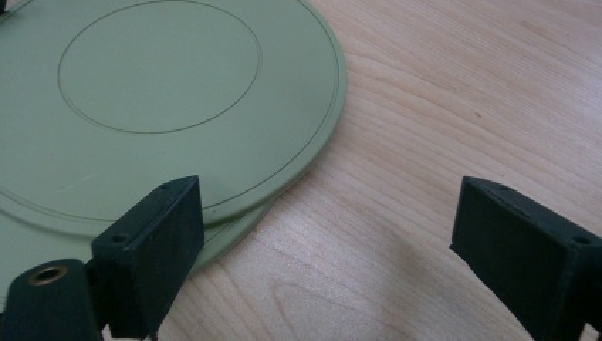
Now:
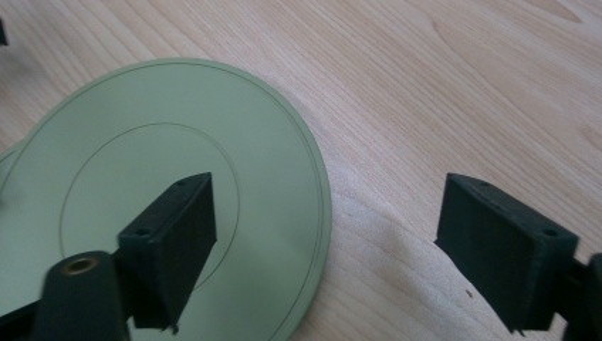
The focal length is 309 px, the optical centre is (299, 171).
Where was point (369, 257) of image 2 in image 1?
[394, 95]
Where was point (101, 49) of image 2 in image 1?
out of view
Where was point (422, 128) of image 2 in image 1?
[412, 19]
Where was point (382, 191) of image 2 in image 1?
[392, 54]
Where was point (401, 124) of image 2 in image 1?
[395, 16]
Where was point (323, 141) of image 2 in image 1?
[336, 24]
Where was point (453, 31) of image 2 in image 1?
out of view
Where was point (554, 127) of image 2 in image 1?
[503, 20]
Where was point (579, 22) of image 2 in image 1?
out of view
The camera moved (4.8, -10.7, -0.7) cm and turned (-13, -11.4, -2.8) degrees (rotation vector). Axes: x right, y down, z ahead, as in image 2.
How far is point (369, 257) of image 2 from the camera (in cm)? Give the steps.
Match in image 1: (394, 95)
Lens distortion: small
Corrected for the turn = (394, 95) rotated by (13, 11.4, 2.8) degrees = (486, 11)
Shift in y = 11 - 257 = -246 px
Pixels from centre = 11 - 171 = -160 px
Depth = (focal length * move down - pixels from centre * move ahead) / shift = (309 * (-10.7) - (-160) * (-0.7)) / (-246) = (-3306.3 - 112) / (-246) = -3418.3 / (-246) = 13.9 cm
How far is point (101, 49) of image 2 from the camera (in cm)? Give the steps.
Match in image 1: out of view, so can't triangulate
Depth by eye: about 18.4 cm
